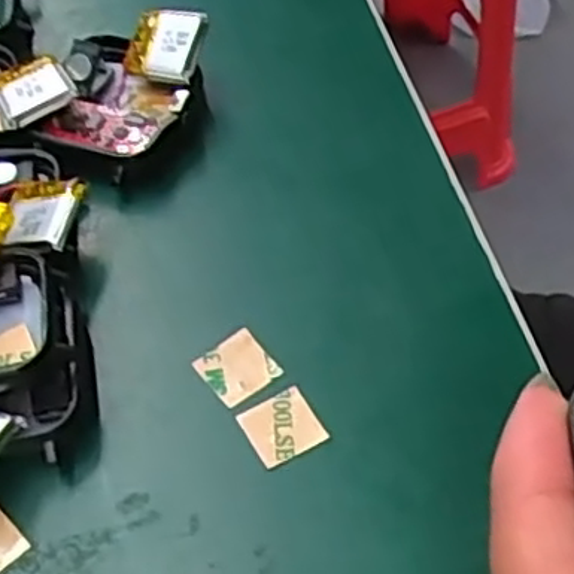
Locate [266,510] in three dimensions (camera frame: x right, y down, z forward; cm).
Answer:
(-0.4, 4.7, 18.9)

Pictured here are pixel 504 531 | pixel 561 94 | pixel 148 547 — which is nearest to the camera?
pixel 504 531

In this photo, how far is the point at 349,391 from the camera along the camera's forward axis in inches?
8.09

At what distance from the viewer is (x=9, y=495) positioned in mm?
190

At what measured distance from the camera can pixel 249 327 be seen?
0.215 meters

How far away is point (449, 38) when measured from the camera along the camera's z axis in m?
1.402

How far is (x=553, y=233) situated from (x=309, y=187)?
39.89 inches

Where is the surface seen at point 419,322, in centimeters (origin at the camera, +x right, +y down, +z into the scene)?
(3.2, 0.9, 21.7)

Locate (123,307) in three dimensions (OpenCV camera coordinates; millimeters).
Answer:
(-39, 5, 221)

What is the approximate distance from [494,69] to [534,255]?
252 mm

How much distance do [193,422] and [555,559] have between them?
10.0 centimetres

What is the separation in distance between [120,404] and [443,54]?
4.049 feet

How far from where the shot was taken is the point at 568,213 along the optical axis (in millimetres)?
1196

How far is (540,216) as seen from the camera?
1189 mm

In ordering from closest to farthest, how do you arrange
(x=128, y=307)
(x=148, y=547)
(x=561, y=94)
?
1. (x=148, y=547)
2. (x=128, y=307)
3. (x=561, y=94)

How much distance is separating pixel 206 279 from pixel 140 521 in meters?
0.063

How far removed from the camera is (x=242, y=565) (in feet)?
0.598

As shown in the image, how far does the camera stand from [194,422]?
7.92 inches

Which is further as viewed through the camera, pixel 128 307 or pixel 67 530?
pixel 128 307

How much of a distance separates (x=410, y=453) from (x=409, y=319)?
36mm

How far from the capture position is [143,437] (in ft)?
0.653

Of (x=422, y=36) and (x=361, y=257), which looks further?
(x=422, y=36)

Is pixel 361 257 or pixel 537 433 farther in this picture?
pixel 361 257
